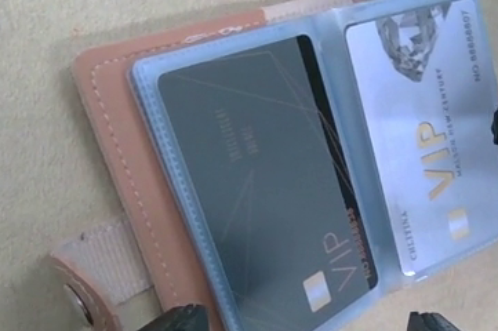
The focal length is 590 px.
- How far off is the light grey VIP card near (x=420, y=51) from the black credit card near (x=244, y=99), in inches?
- 2.6 inches.
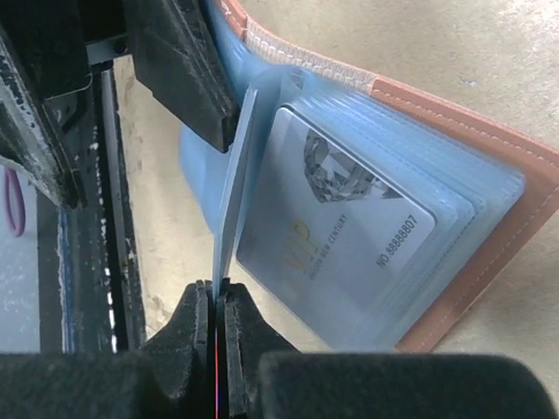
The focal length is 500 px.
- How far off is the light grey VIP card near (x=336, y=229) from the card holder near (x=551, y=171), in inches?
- 2.2 inches.
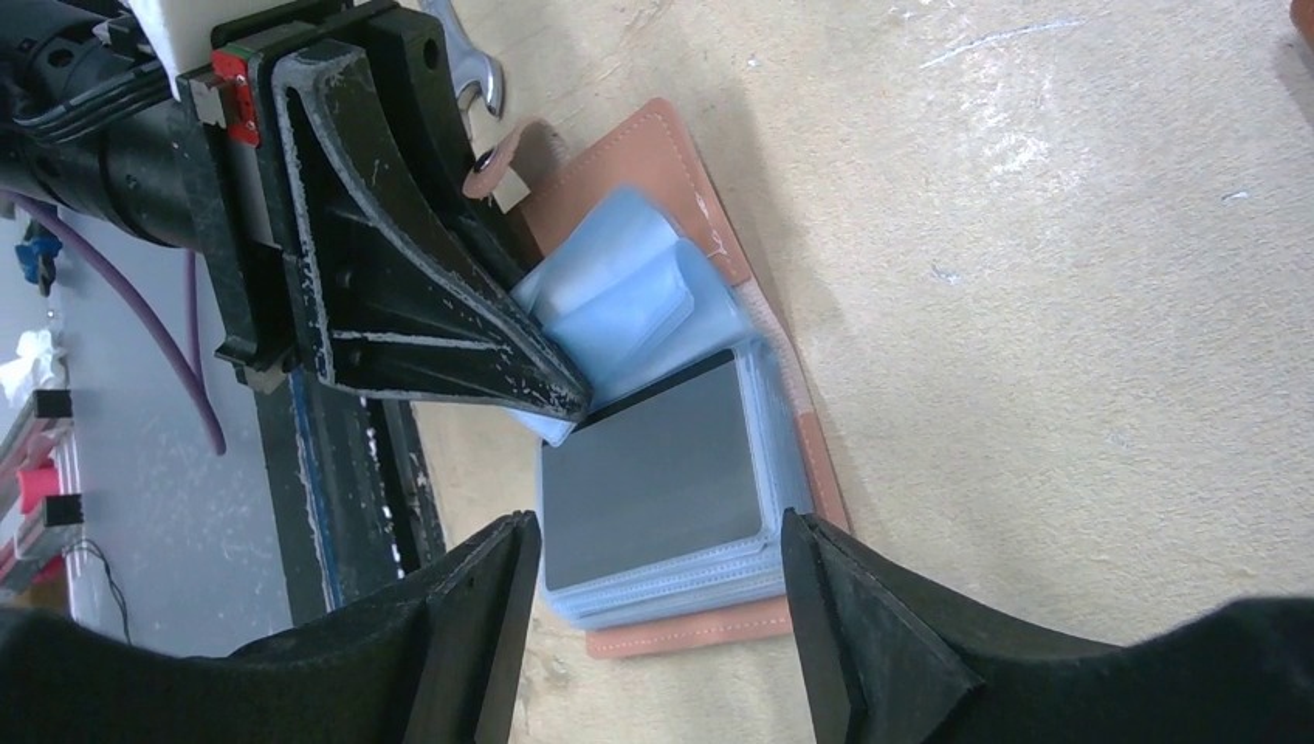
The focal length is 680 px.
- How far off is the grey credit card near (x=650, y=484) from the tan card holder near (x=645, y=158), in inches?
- 3.7 inches.
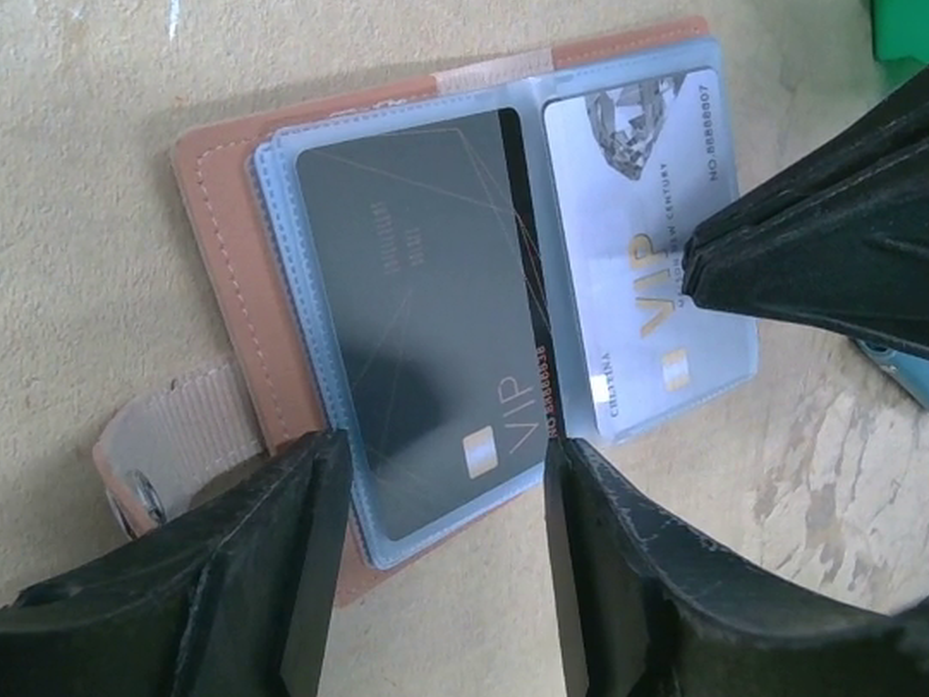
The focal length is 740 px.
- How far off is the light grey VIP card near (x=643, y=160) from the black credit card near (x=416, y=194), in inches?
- 2.5 inches.
